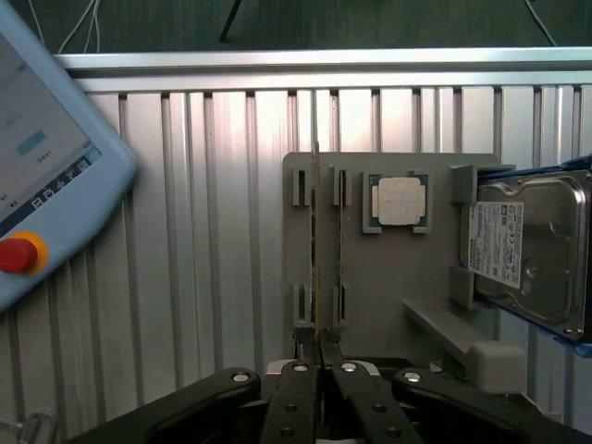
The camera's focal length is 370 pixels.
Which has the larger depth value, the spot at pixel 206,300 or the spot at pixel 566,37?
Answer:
The spot at pixel 566,37.
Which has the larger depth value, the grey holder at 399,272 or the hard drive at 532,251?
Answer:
The grey holder.
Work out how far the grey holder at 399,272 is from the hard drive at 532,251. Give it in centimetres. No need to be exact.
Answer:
12 cm.
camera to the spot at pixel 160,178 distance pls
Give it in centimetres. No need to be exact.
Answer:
34 cm.
